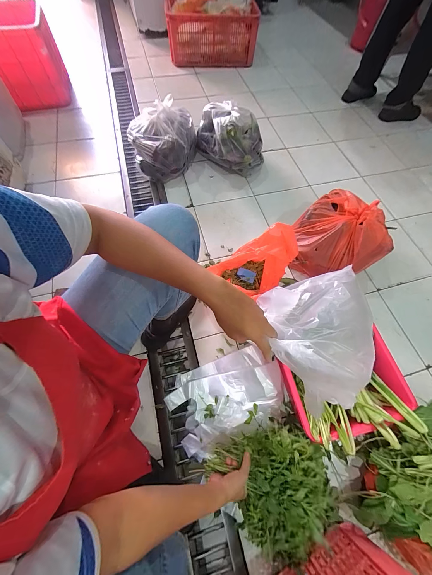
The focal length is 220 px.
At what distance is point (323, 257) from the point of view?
0.804m

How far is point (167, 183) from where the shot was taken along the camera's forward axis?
1098mm

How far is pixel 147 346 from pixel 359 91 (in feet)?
6.989

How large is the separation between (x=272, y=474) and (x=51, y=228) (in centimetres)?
61.0

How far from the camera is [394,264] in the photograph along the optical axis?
36.67 inches

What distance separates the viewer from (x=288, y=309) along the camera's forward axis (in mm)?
411

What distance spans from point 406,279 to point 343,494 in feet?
2.610

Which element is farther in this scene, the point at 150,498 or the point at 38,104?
the point at 38,104

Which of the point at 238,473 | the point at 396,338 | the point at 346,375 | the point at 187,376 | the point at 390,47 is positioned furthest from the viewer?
the point at 390,47

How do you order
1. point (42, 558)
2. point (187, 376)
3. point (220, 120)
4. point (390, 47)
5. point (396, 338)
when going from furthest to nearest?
point (390, 47) → point (220, 120) → point (396, 338) → point (187, 376) → point (42, 558)

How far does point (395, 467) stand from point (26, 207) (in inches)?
36.71

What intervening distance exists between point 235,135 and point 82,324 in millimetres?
974

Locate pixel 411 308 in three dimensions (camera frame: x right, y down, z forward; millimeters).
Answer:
(759, 80, 866)

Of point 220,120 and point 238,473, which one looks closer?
point 238,473

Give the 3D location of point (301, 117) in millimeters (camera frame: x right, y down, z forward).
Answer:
(548, -1090, 1425)

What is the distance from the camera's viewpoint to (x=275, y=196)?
110.7cm

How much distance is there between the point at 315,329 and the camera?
37.7 cm

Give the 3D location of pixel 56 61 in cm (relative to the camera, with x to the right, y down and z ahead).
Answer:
(-90.2, -128.1, 126.0)

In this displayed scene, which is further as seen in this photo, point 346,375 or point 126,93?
point 126,93

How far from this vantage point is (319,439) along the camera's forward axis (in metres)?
0.541

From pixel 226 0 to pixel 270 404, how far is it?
2536 mm

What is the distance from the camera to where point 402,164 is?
4.098 feet

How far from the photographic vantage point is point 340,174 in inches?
51.47
